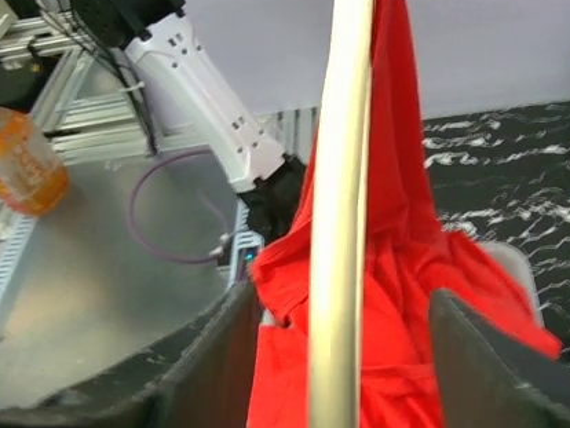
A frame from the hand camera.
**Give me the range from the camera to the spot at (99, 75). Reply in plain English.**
About 119.1 centimetres.

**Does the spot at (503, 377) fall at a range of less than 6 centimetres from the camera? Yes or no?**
No

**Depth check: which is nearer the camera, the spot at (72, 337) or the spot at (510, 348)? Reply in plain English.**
The spot at (510, 348) is in front.

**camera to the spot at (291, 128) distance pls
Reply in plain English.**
Depth: 91.7 centimetres.

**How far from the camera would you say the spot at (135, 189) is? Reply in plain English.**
That's 89.7 centimetres.

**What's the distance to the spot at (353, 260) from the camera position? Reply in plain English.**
Looks like 12.9 centimetres.

